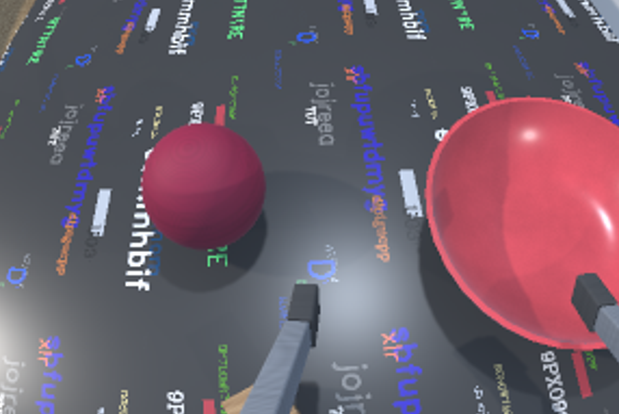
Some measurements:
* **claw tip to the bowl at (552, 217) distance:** 12 centimetres
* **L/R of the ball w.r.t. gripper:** left
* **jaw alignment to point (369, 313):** left by 3 centimetres, then down by 4 centimetres
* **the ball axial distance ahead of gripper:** 4 centimetres
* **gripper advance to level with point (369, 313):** 5 centimetres
